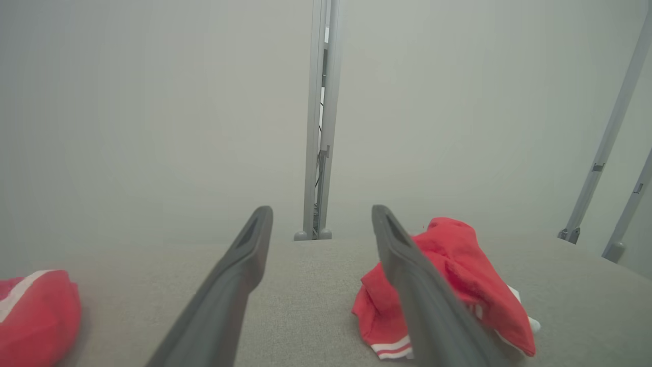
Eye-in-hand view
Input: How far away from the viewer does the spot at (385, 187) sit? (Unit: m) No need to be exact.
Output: about 0.76 m
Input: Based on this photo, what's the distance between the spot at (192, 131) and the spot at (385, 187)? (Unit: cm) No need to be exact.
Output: about 54 cm
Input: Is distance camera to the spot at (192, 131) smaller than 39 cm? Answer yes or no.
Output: no
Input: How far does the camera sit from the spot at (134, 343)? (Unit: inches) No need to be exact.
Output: about 9 in
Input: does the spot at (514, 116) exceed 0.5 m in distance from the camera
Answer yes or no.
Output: yes
